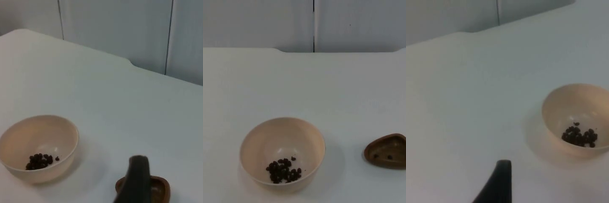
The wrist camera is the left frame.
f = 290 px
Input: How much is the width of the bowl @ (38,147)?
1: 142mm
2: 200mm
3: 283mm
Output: 1: 142mm
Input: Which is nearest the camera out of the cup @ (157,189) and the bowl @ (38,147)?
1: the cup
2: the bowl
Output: 1: the cup
